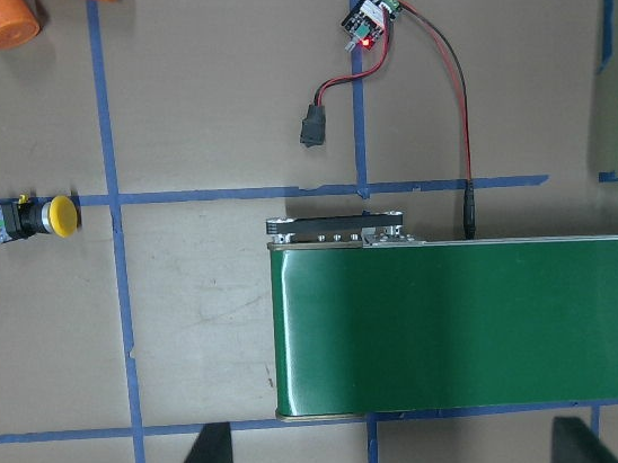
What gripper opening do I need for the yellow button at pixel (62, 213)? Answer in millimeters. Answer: 27 mm.
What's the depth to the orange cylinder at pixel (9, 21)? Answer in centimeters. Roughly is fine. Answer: 45 cm.
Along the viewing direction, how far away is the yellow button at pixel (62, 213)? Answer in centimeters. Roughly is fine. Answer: 48 cm.
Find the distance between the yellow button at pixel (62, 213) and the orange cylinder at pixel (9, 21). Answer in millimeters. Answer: 169 mm.
